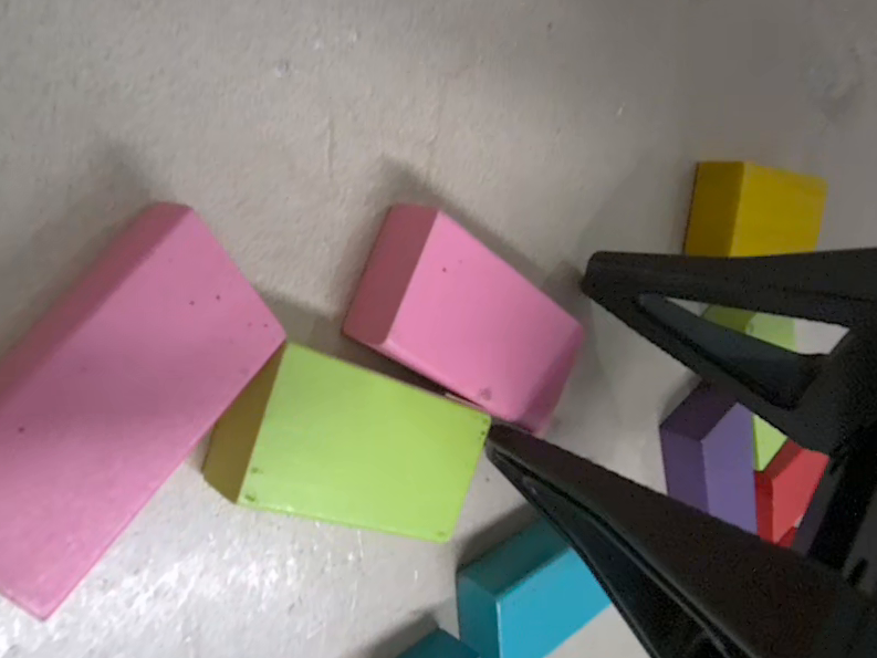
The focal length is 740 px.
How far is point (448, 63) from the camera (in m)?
0.151
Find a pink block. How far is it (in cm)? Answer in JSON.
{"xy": [94, 407], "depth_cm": 11.0}
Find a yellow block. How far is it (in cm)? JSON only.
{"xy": [758, 208], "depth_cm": 21.3}
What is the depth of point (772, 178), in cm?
21.4
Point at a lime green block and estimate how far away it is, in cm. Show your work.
Location: (344, 448)
Edge pixels: (320, 520), (371, 372)
Span in pixels = sqrt((371 - 320)^2 + (520 - 372)^2) = 157 px
Physical span ≈ 2.8 cm
Depth = focal length * physical span / span in pixels = 740 * 2.8 / 157 = 13.2 cm
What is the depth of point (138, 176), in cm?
12.0
